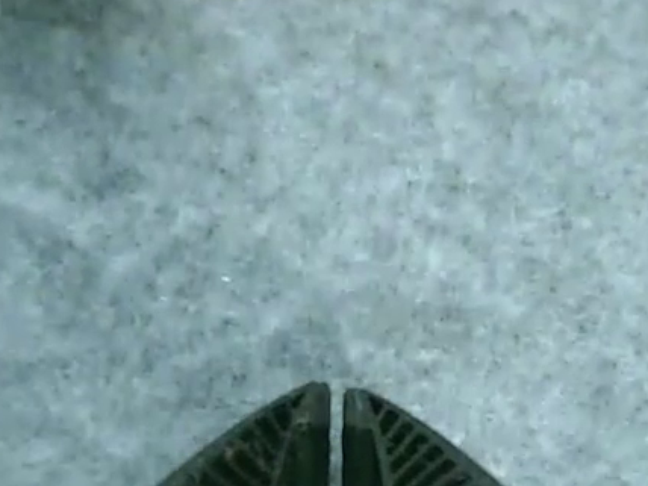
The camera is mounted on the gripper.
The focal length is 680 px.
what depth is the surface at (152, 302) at 14.0 cm
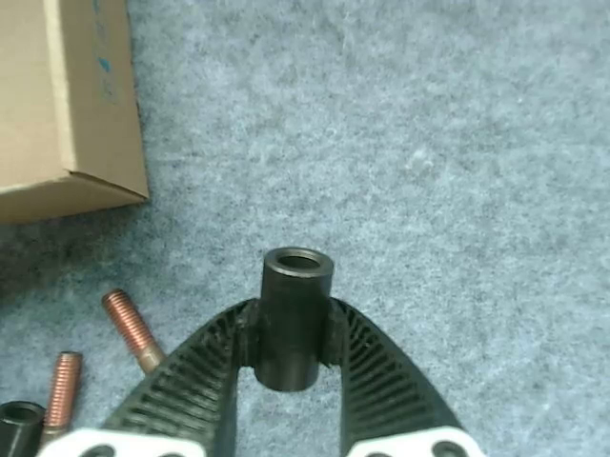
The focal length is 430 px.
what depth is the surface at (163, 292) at 17.6 cm
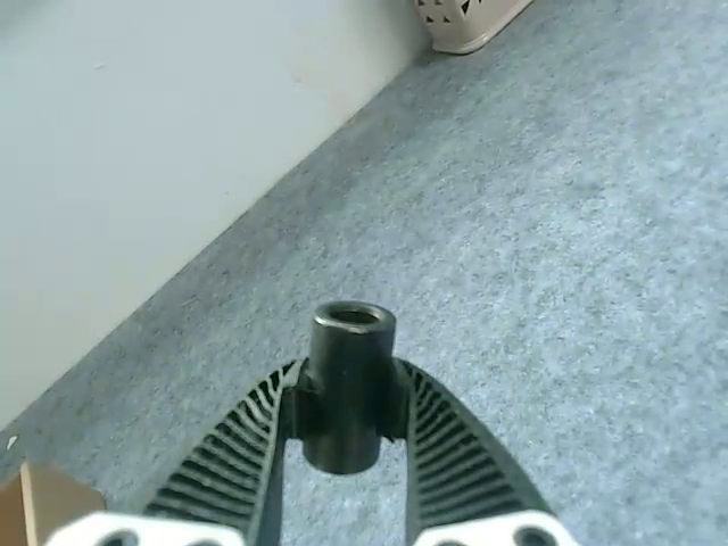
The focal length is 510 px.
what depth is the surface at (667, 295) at 21.0 cm
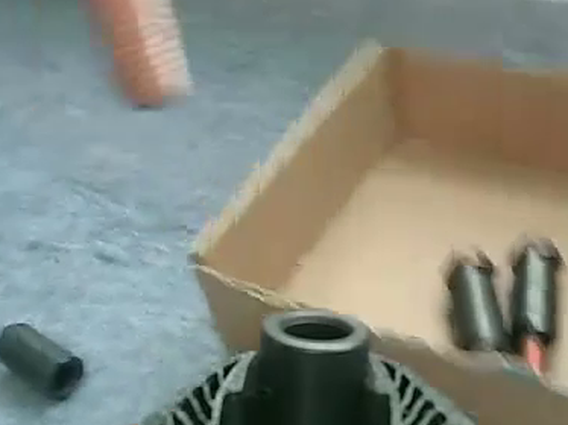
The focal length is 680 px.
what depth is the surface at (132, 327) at 28.6 cm
